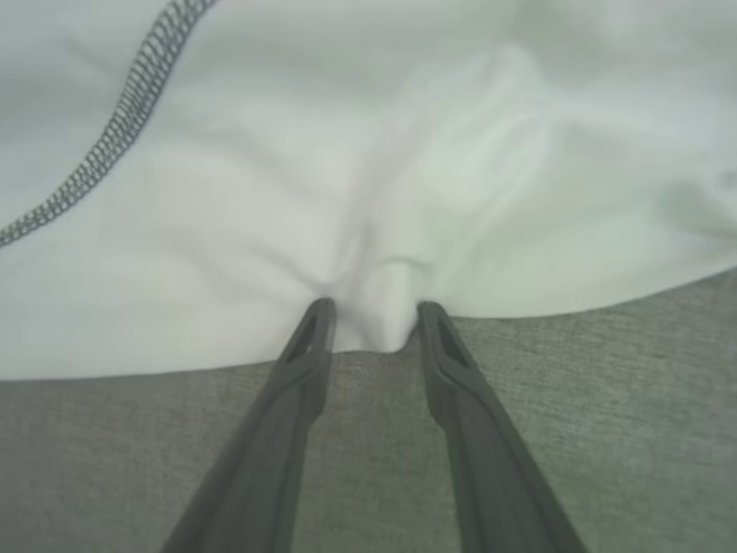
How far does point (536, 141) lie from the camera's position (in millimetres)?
92

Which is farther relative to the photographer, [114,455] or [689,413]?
[114,455]

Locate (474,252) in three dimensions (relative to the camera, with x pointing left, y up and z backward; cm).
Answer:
(-2.7, 0.6, -9.8)

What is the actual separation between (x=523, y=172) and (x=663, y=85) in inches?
1.45

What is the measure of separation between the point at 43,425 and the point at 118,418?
0.030m

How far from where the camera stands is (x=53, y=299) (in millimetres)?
117

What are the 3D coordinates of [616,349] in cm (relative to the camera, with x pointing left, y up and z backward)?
(-5.6, -1.7, -8.7)

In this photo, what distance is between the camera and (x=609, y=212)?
0.092 meters

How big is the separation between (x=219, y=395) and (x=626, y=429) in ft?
0.342

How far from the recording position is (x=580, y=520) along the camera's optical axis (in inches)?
3.55

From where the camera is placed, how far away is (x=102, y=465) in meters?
0.112

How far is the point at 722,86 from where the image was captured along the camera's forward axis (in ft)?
0.279

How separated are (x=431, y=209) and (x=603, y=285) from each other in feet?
0.150

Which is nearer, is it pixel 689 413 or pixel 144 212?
pixel 689 413

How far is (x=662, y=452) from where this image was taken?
8.6cm

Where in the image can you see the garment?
(332, 153)

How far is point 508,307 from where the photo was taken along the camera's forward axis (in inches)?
3.89
